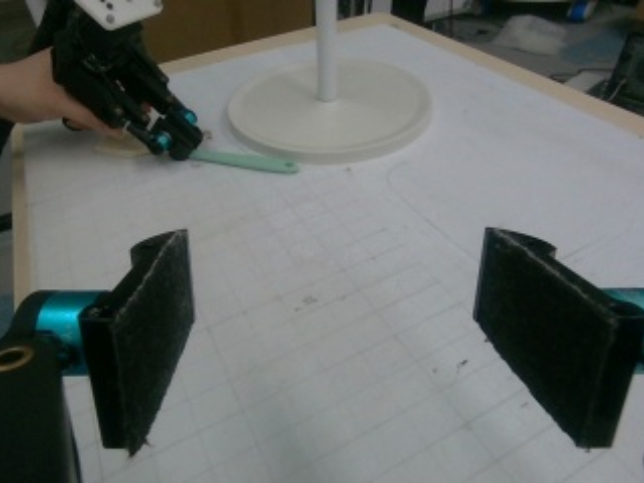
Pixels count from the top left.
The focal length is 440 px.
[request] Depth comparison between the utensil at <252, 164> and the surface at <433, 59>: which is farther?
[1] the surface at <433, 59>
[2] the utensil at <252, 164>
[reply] [1]
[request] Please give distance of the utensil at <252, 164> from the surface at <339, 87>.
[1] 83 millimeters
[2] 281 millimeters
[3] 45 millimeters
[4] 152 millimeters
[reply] [4]
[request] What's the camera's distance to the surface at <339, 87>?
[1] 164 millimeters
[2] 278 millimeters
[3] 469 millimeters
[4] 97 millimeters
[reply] [3]
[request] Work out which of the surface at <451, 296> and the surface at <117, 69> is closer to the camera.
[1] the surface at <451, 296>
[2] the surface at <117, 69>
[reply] [1]
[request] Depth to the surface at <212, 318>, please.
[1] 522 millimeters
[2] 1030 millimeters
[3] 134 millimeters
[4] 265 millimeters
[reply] [4]
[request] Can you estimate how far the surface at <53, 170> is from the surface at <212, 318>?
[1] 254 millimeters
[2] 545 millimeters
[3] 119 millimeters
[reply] [1]
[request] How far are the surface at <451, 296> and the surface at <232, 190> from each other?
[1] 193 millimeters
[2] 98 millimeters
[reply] [1]
